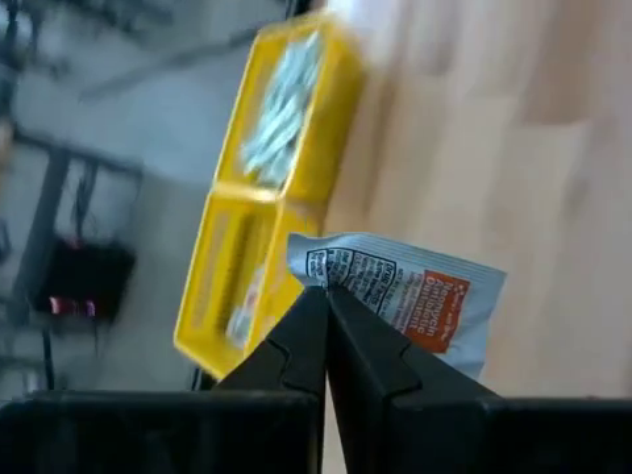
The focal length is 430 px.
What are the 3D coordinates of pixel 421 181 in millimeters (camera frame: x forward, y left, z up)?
(312, -75, 40)

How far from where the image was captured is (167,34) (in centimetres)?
299.6

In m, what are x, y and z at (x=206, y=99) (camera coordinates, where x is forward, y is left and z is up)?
(2.385, 0.627, 0.781)

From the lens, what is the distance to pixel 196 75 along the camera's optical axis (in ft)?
8.340

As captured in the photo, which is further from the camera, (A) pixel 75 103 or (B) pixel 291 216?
(A) pixel 75 103

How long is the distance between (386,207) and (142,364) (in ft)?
7.568

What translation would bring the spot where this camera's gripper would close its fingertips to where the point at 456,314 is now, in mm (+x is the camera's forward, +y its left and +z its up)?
(3, -33, 0)

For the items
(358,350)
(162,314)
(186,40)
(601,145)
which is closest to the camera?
(358,350)

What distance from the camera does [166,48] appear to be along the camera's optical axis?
2.962m

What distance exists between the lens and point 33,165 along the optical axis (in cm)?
253.9

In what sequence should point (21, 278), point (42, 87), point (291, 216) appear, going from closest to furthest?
1. point (291, 216)
2. point (21, 278)
3. point (42, 87)

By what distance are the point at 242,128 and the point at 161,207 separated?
2.267 m

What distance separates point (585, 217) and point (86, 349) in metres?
3.207

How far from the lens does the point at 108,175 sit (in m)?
2.786

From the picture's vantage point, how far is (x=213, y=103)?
7.591ft

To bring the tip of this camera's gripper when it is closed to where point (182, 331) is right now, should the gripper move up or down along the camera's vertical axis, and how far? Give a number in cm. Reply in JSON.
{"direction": "down", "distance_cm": 6.9}

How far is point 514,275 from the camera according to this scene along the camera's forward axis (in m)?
0.254

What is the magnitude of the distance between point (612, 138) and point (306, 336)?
0.235m

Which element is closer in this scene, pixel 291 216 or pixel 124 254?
pixel 291 216

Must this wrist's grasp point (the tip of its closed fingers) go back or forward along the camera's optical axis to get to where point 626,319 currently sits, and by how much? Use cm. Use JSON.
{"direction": "forward", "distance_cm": 10.4}

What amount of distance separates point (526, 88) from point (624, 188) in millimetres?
87

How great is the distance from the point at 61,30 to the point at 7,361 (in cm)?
275.8

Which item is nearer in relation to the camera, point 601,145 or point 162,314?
point 601,145

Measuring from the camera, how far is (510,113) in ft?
0.910

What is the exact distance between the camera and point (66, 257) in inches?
91.27

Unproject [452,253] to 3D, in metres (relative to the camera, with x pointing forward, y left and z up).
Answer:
(0.283, -0.088, -0.011)

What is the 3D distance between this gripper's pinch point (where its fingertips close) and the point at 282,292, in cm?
23.2
